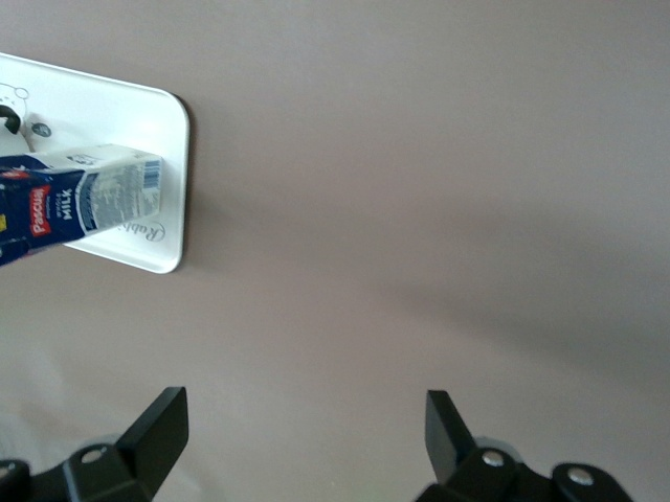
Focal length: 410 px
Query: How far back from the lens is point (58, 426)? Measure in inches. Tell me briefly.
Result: About 26.6 inches.
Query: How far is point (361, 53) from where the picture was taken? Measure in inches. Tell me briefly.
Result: Looks like 15.0 inches.
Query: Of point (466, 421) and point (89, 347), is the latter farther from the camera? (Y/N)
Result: Y
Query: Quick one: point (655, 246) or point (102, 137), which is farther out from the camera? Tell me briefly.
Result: Looks like point (102, 137).
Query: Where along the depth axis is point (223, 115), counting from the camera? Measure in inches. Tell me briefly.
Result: I'd say 17.0 inches.
